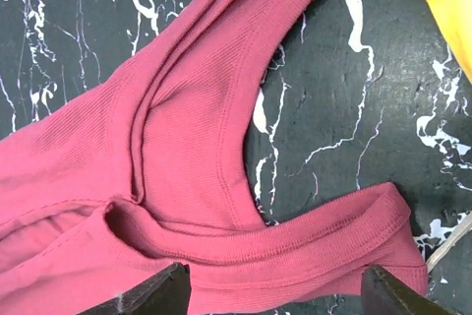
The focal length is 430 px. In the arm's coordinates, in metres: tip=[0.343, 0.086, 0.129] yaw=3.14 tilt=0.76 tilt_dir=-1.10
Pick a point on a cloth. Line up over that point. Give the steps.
Cloth: pixel (107, 195)
Where the gripper would land: (351, 216)
Offset right in the picture ~ -0.181 m
Offset up in the picture ~ 0.003 m
Picture right, in the arm's axes = (cos(yaw), sin(yaw)) = (cos(3.14), sin(3.14)) = (-1.000, 0.002)
Picture up, in the arm's axes = (-sin(yaw), cos(yaw)) = (-0.002, -1.000)
Move = offset right * picture right + offset up * picture up = -0.181 * (-1.000, 0.002) + 0.003 * (-0.002, -1.000) = (0.181, -0.003) m
Goal = tip + move = (0.343, 0.086) + (0.181, -0.003) = (0.524, 0.083) m
Length of the move = sqrt(0.181**2 + (-0.003)**2) = 0.181 m
Lined up already (within 0.02 m)? 0.181 >= 0.02, so no
